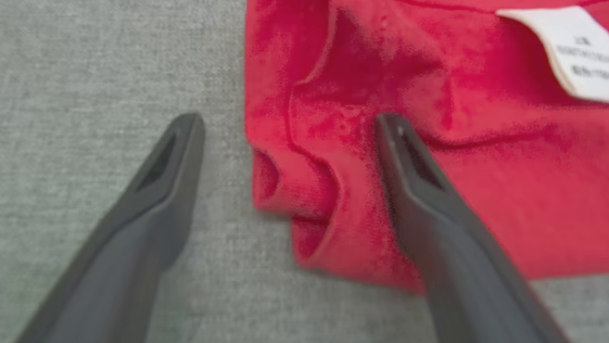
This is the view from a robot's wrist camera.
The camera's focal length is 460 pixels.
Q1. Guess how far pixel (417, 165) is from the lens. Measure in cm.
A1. 9.1

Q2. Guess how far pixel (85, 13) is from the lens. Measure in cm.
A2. 11.6

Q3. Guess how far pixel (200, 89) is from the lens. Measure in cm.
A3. 10.8

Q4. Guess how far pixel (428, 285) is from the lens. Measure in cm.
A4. 8.0

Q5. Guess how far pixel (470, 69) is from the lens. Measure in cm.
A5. 10.8

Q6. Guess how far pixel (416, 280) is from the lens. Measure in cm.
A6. 9.3

